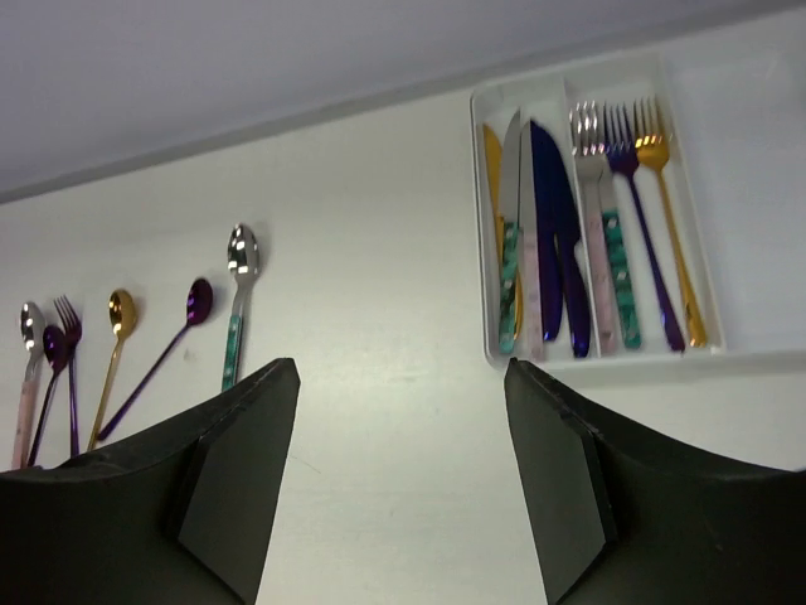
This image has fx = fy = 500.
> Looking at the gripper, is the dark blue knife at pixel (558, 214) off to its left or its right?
right
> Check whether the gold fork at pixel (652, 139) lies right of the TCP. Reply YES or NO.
YES
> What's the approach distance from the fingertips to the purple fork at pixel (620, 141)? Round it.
~30 cm
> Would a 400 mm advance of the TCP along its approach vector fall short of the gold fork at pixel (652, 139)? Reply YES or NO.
NO
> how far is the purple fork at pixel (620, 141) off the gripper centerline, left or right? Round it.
right: 19 cm
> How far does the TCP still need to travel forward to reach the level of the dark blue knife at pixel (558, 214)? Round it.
~25 cm
